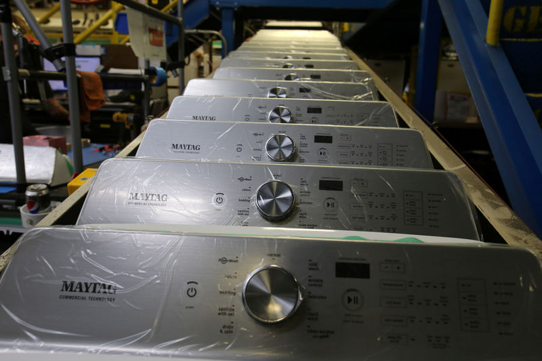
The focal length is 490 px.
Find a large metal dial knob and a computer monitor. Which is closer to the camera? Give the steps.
Large metal dial knob: pixel (271, 294), depth ≈ 65.9 cm
Computer monitor: pixel (78, 66), depth ≈ 297.5 cm
Depths: 65.9 < 297.5
Closer: large metal dial knob
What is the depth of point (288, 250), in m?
0.676
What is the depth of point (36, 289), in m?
0.674
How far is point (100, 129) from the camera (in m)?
2.829
